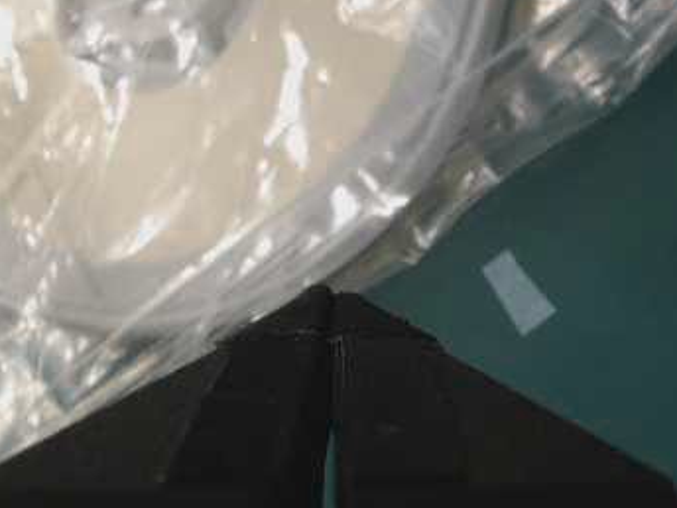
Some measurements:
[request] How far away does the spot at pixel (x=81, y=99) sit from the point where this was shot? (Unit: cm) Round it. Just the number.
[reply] 32
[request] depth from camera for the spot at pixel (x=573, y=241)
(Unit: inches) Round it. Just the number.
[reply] 11
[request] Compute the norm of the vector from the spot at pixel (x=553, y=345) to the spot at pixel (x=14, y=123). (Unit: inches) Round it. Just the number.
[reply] 6
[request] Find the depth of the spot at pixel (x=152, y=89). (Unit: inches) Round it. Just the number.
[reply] 12
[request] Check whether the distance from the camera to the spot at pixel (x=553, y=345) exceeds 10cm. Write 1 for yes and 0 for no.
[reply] 1
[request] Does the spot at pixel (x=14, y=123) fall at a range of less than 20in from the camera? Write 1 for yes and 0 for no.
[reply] 1
